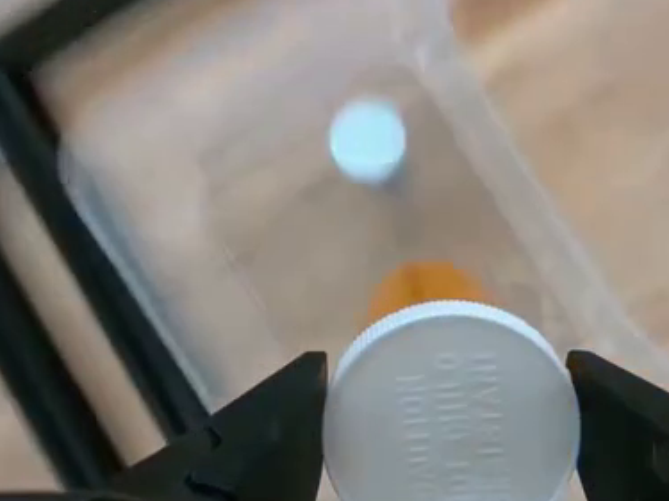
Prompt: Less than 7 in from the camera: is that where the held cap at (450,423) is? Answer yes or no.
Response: yes

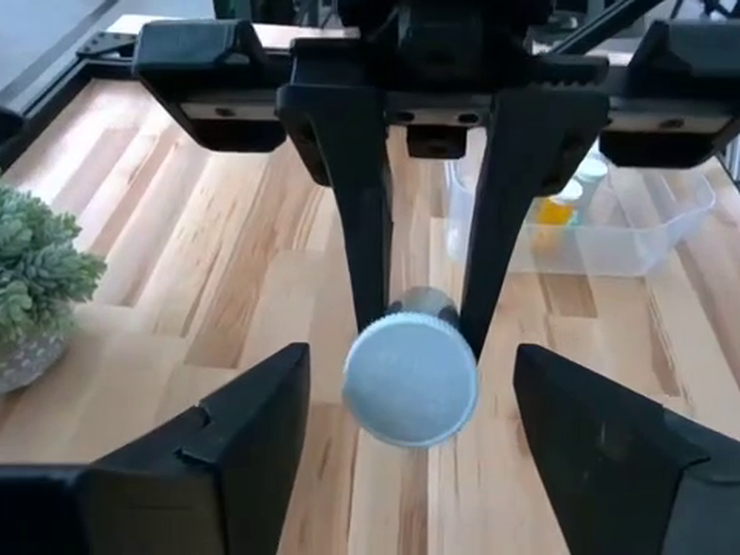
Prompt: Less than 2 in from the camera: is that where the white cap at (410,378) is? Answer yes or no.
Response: no

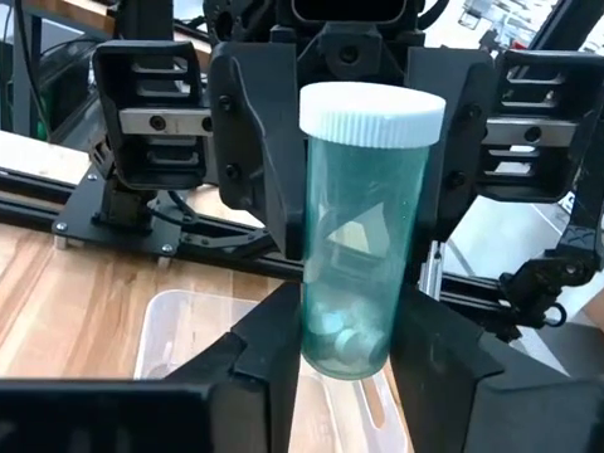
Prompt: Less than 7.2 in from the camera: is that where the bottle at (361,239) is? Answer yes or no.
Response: yes

